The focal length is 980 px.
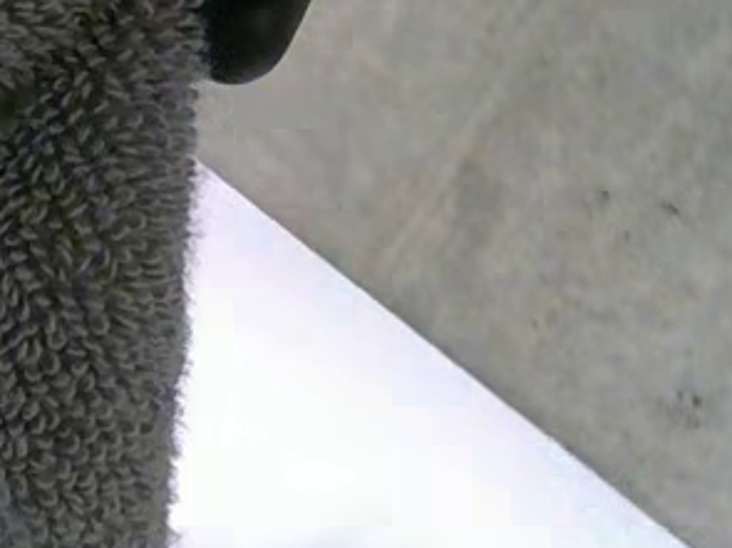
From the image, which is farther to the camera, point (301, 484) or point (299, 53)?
point (299, 53)

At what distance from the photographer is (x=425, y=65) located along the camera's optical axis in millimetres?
682

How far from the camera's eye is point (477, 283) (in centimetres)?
69.0

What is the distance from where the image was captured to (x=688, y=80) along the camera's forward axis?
61.3cm

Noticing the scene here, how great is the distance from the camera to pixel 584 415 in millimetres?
672

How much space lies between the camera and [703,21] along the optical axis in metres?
0.603

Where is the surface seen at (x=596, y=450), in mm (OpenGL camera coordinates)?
(145, -111, -671)

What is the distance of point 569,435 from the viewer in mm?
677

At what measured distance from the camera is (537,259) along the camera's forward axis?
66.9cm

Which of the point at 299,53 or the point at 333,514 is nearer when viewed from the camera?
the point at 333,514

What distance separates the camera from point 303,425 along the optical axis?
20.85 inches

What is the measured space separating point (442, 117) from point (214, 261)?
18.8cm

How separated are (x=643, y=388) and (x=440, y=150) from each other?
0.200m

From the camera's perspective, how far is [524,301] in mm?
678

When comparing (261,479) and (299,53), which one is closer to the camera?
(261,479)

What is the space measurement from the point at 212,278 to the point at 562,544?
25.0cm

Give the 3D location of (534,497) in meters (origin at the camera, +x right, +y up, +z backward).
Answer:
(0.095, -0.128, -0.606)

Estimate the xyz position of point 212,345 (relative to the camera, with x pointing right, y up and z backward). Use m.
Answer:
(-0.086, -0.039, -0.544)

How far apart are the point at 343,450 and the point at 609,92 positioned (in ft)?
0.928

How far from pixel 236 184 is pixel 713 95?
34.4 cm

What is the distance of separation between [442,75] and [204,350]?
0.268m
